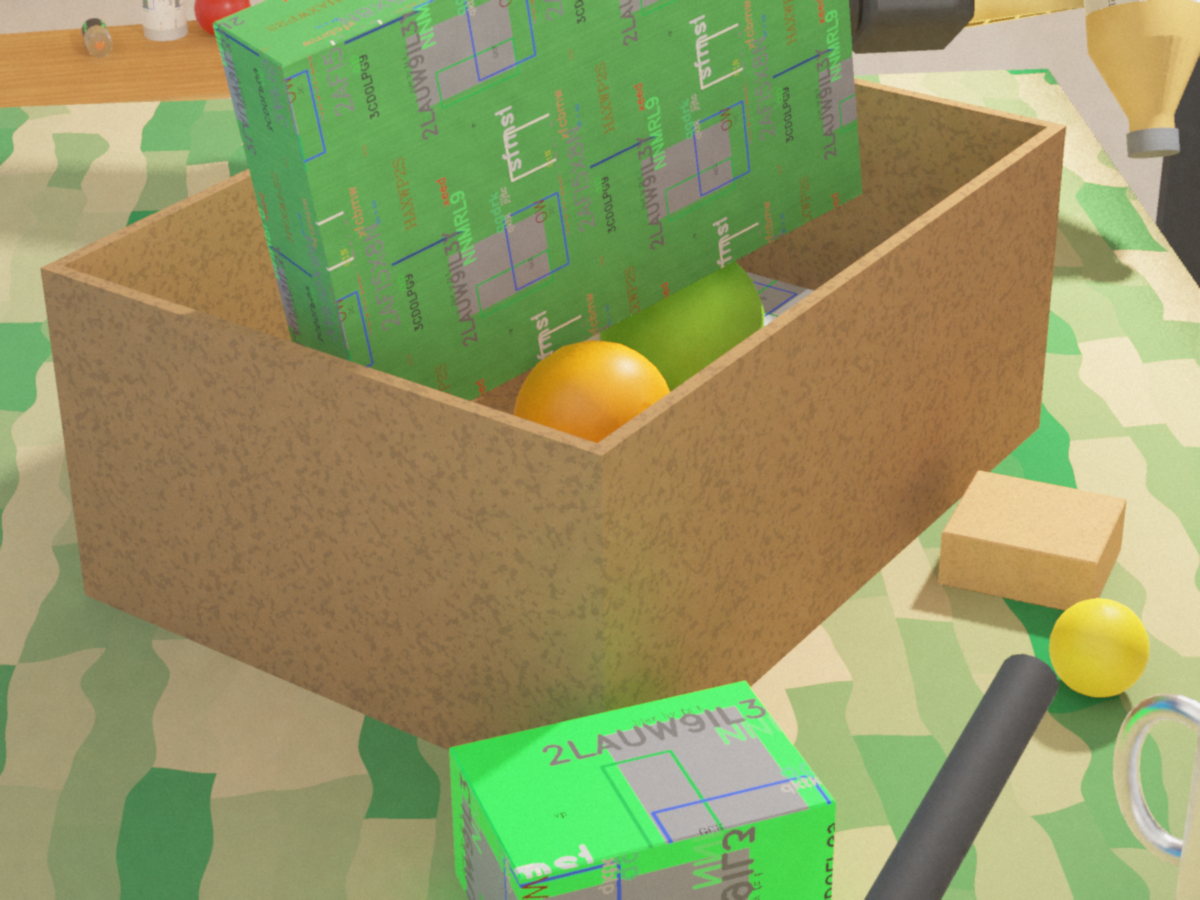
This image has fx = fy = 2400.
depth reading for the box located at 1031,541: 111.0 cm
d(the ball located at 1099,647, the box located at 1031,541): 9.5 cm
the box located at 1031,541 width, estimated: 8.2 cm
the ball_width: 4.2 cm
